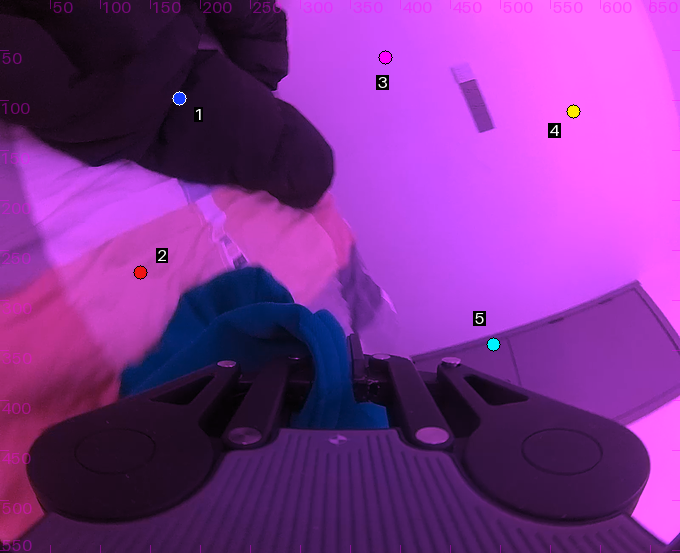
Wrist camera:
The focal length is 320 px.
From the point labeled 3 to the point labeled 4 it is 972mm.
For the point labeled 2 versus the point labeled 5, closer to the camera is the point labeled 2.
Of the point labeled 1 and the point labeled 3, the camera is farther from the point labeled 3.
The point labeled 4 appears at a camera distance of 1132mm.
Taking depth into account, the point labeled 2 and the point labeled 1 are 199mm apart.
